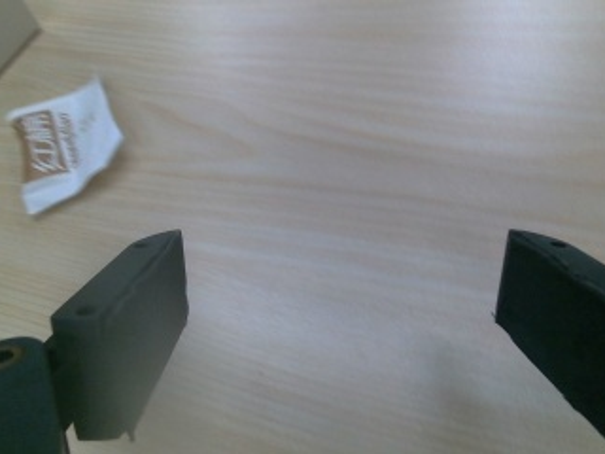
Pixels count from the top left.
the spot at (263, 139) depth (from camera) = 18.2 cm
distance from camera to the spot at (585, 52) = 18.9 cm
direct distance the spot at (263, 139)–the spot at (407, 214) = 7.1 cm
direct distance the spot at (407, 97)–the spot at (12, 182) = 18.3 cm
